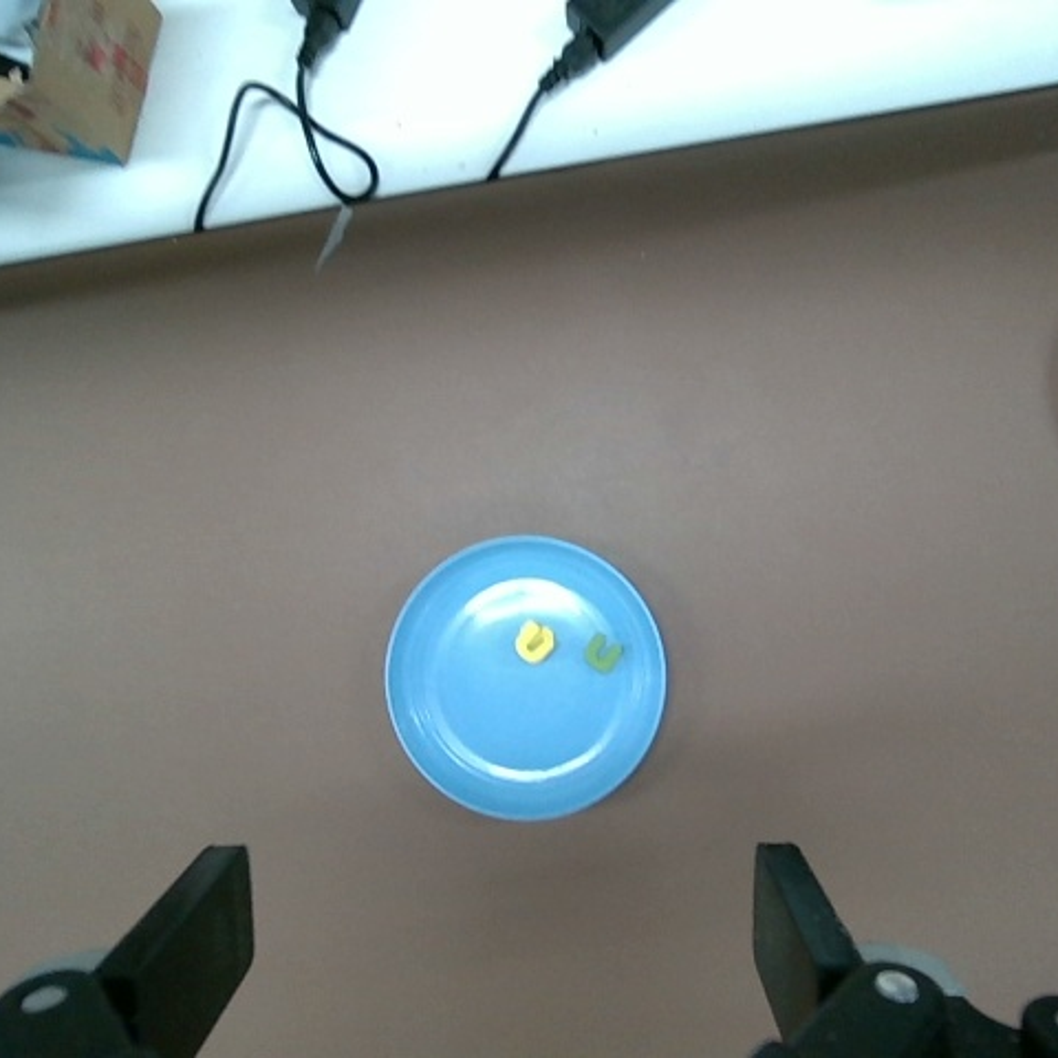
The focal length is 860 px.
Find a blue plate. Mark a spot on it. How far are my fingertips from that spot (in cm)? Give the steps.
Where the fingertips would meet: at (506, 861), depth ≈ 16.4 cm
Blue plate: at (488, 748), depth ≈ 61.1 cm
Forward = object depth - fingertip depth = 61.1 - 16.4 = 44.7 cm
Right of the fingertips ≈ -4.1 cm
Down from the fingertips ≈ 8.8 cm
Total distance = √(forward² + right² + down²) = √(44.7² + (-4.1)² + 8.8²) = 45.7 cm
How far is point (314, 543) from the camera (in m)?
0.64
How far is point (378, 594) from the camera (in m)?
0.63
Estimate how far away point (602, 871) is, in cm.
61.0
